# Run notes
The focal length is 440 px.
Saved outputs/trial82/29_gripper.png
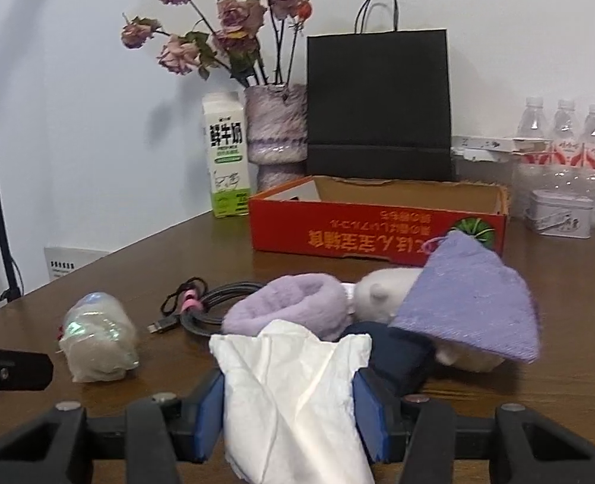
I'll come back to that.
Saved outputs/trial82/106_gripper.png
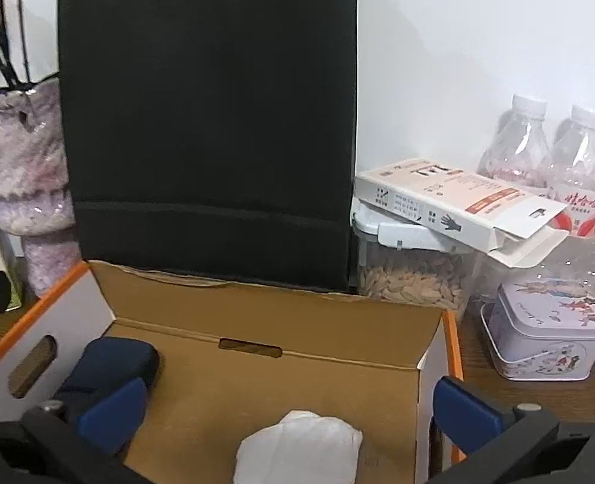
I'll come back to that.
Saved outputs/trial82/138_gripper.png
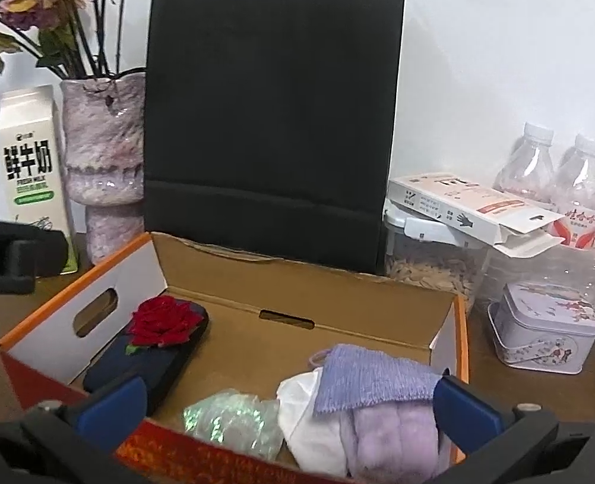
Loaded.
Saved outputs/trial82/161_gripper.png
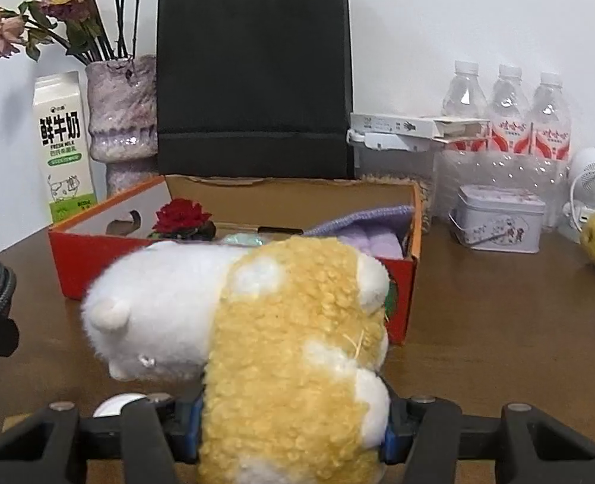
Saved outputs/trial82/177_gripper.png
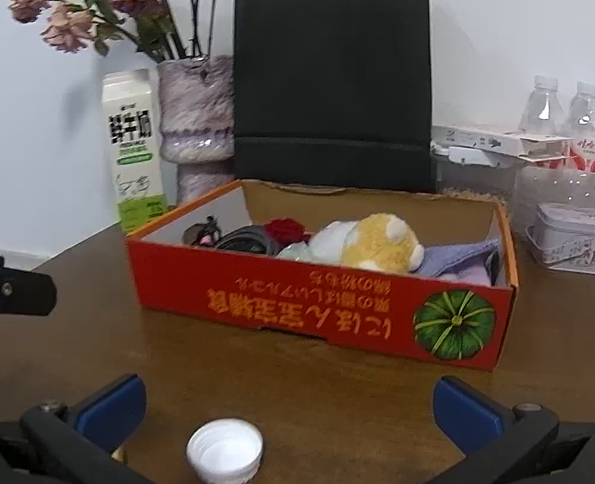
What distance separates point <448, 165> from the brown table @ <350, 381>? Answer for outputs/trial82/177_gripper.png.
31cm
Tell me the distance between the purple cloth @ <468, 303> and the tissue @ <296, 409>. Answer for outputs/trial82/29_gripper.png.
19cm
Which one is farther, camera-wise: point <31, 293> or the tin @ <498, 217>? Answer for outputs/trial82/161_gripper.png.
The tin @ <498, 217>
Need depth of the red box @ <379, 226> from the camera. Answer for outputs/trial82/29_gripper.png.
51cm
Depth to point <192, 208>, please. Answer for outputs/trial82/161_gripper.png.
44cm
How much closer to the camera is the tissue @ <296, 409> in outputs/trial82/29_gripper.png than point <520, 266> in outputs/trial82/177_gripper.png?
34cm
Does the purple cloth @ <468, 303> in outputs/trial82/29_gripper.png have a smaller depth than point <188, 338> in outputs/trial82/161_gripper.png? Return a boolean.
False
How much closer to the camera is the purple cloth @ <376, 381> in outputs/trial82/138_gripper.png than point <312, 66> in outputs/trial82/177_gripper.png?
22cm
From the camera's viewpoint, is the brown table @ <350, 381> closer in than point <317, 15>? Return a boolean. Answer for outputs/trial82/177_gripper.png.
True
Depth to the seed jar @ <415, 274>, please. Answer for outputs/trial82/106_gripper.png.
36cm
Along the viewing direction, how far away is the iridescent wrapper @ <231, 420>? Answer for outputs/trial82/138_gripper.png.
26cm
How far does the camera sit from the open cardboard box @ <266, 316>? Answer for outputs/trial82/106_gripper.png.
36cm
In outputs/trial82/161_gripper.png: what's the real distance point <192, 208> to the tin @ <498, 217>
34cm
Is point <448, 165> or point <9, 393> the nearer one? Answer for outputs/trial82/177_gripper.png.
Point <9, 393>
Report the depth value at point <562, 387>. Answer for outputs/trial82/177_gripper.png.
27cm
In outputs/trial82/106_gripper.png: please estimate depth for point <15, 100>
32cm
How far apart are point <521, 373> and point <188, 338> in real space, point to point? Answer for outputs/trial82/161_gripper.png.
25cm
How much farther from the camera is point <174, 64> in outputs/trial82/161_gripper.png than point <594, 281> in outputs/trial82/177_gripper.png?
10cm
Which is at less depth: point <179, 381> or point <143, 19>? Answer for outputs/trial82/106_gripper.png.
Point <143, 19>
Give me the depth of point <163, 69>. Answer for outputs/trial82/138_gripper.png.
40cm
